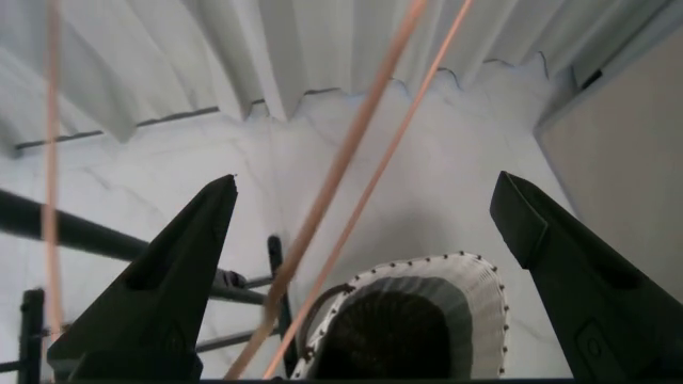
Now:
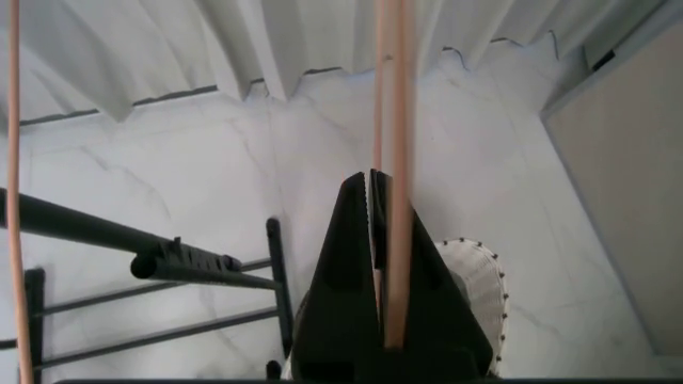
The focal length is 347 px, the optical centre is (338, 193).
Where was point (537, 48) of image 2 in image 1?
[527, 69]
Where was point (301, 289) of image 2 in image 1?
[302, 306]
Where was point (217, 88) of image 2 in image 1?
[218, 108]
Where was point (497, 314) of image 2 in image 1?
[499, 326]
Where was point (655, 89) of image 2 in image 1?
[642, 105]
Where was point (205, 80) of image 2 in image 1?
[207, 101]
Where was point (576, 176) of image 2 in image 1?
[571, 190]
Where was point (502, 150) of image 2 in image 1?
[497, 166]
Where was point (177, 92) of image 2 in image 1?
[180, 113]
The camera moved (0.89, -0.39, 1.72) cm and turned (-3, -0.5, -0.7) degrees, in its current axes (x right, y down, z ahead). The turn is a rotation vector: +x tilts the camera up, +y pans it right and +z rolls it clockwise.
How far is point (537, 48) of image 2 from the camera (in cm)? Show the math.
In image 1: (527, 69)
Lens distortion: small
With the camera's turn undone = (527, 69) rotated by (3, 0.5, 0.7) degrees = (537, 50)
Disparity in y = 50 - 48 = 2 px, too small to triangulate
Depth by eye ≈ 126.1 cm
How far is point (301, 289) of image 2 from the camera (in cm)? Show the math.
In image 1: (302, 306)
Lens distortion: small
With the camera's turn undone = (302, 306) rotated by (3, 0.5, 0.7) degrees = (304, 286)
Disparity in x = 304 - 301 = 3 px, too small to triangulate
Depth by eye ≈ 102.2 cm
